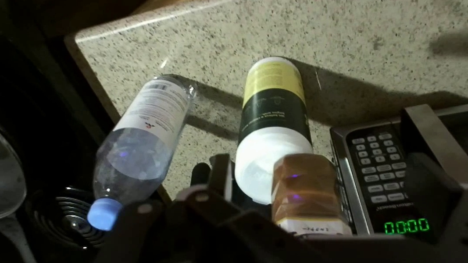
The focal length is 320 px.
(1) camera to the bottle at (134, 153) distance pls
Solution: 362 millimeters.
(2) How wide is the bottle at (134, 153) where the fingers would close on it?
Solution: 77 millimeters.
